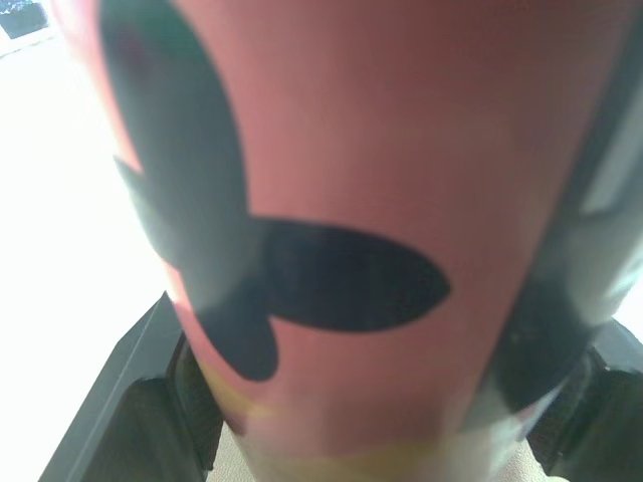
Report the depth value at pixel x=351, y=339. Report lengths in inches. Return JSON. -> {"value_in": 2.7}
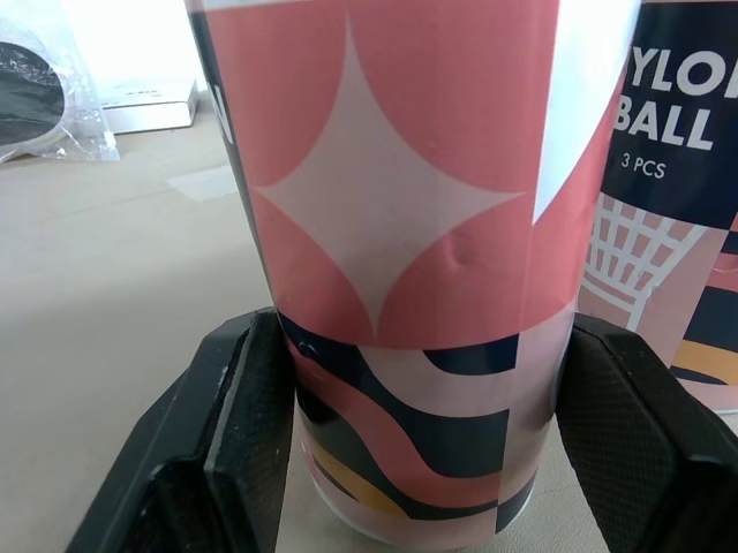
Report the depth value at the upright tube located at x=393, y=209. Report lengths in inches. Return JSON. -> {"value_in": 2.2}
